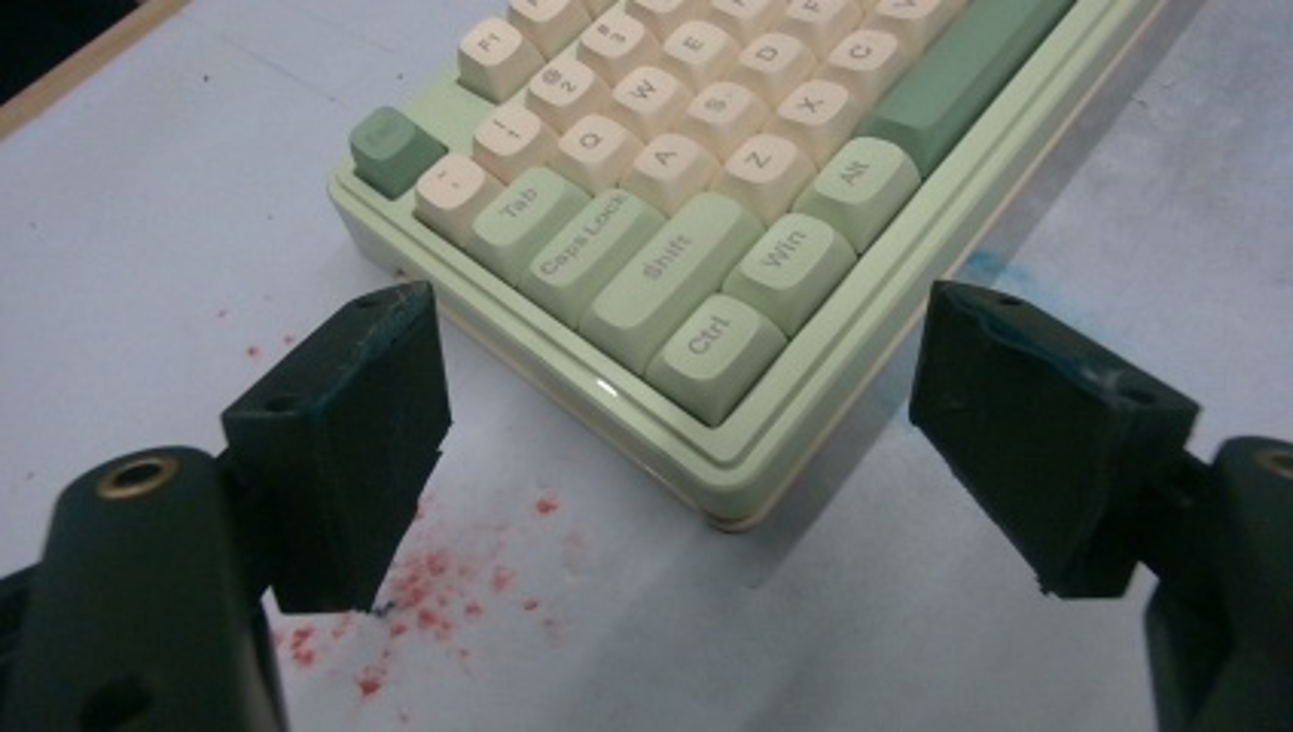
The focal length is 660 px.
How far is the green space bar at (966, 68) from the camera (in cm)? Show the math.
True span ≈ 1.8 cm
Edge pixels: (936, 42), (996, 94)
Span in the image = √((996 - 936)² + (94 - 42)²) = 79 px
Distance from the camera = focal length × true span / span in the image = 660 × 1.8 / 79 = 15.0 cm
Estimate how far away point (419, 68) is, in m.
0.25
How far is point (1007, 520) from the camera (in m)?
0.09
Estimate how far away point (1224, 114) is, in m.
0.15
